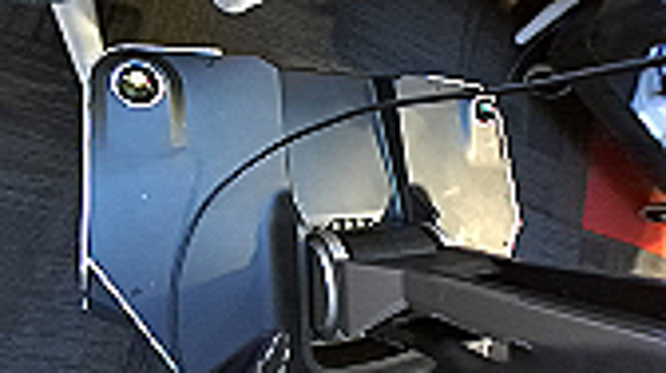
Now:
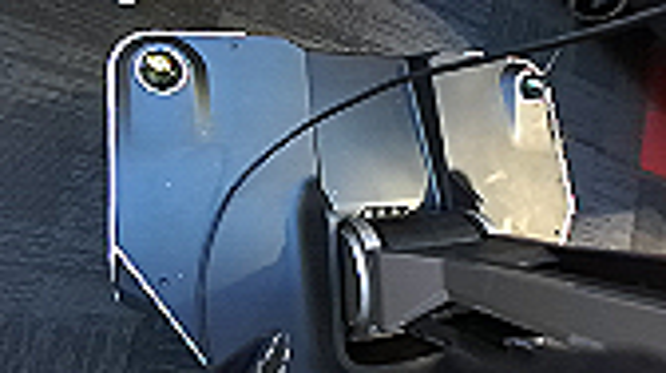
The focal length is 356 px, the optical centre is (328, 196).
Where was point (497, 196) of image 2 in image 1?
[453, 208]
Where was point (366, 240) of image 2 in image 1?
[334, 252]
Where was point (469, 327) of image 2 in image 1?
[425, 332]
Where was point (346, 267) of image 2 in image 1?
[315, 277]
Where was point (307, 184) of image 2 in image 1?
[279, 199]
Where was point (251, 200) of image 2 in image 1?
[225, 212]
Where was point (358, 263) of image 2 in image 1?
[327, 274]
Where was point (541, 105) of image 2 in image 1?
[492, 125]
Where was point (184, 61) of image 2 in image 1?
[160, 77]
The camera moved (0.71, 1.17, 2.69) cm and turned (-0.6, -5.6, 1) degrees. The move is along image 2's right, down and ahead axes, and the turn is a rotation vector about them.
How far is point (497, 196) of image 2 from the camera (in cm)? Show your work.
Match in image 1: (453, 208)
Lens distortion: small
Without the rotation = (453, 208) rotated by (0.6, 5.6, -1) degrees = (494, 202)
Disparity in y = 202 - 196 = 6 px, too small to triangulate
Depth by eye: about 52.3 cm
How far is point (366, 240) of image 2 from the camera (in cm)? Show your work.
Match in image 1: (334, 252)
Lens distortion: small
Without the rotation = (334, 252) rotated by (0.6, 5.6, -1) degrees = (370, 248)
Disparity in y = 248 - 240 = 8 px, too small to triangulate
Depth by eye: about 35.6 cm
